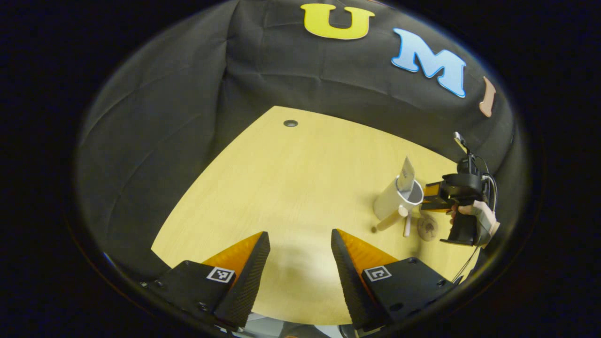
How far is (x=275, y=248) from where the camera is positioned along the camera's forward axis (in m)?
0.279

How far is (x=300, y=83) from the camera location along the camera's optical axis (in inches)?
22.51

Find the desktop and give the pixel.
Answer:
(291, 187)

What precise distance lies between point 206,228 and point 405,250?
1.675 feet

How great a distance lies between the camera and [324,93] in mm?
582

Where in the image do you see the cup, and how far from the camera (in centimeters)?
(390, 203), 29.3 centimeters

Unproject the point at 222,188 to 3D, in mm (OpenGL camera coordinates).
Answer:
(-211, -53, -369)

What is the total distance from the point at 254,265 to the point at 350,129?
0.647m

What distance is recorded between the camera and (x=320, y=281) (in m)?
0.229

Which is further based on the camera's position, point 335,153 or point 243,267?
point 335,153

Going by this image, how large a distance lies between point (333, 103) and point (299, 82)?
0.620 feet

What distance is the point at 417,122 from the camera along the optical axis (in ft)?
1.700

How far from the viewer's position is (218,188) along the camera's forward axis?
14.55 inches

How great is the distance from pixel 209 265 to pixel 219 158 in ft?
1.469

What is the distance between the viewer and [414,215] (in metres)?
0.344

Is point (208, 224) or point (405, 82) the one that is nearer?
point (208, 224)

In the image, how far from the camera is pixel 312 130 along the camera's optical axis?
22.55 inches

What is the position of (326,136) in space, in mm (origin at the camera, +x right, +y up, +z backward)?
(99, 154, -556)

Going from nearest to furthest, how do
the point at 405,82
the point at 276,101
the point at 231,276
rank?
the point at 231,276, the point at 405,82, the point at 276,101
